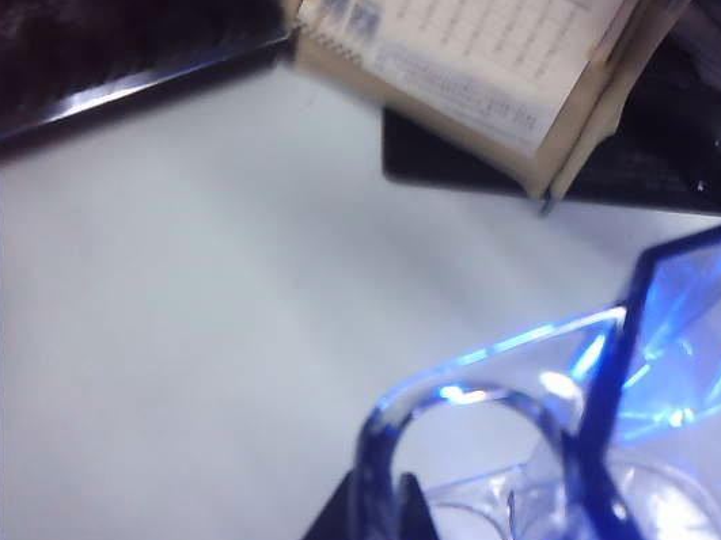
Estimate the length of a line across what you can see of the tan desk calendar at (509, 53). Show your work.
Physical span ~ 19.9 cm
Edges: (296, 53), (651, 53)
Span in pixels = 651 - 296 = 355 px
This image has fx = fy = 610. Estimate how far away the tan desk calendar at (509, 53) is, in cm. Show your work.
Distance = focal length * physical span / span in pixels = 610 * 19.9 / 355 = 34.2 cm
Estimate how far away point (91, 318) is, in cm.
25.8
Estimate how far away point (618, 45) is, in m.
0.306
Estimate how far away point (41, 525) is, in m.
0.213
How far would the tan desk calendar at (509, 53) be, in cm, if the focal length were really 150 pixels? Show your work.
Distance = focal length * physical span / span in pixels = 150 * 19.9 / 355 = 8.4 cm
